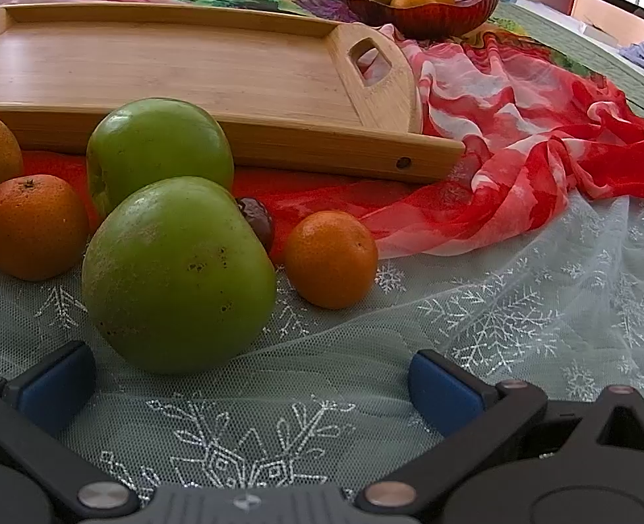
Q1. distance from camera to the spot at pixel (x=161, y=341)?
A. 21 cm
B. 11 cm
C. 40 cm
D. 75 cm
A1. B

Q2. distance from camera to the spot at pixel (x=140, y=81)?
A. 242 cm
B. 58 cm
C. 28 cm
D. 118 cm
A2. C

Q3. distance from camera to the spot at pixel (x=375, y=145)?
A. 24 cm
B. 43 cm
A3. A

